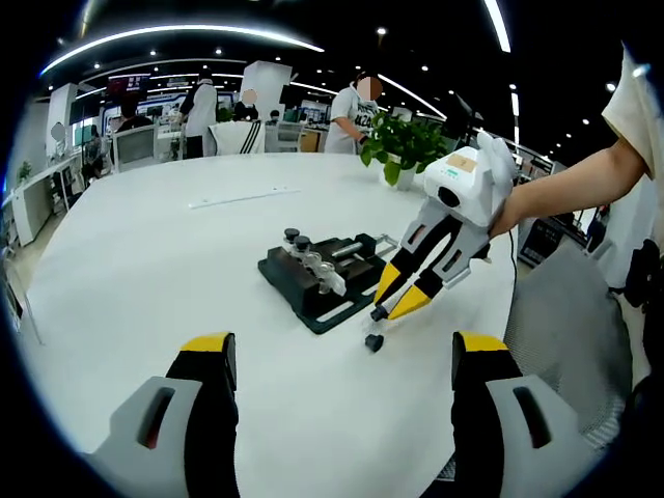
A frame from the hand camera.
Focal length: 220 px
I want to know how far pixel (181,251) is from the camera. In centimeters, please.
It's roughly 27.9 cm from the lens.

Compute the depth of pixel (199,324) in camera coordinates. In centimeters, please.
18.7 cm or so.

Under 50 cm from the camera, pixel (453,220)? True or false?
True.

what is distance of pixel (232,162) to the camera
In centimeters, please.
Roughly 78.8 cm.

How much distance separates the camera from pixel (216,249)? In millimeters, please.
The depth is 305 mm.

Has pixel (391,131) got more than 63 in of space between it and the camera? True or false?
False.

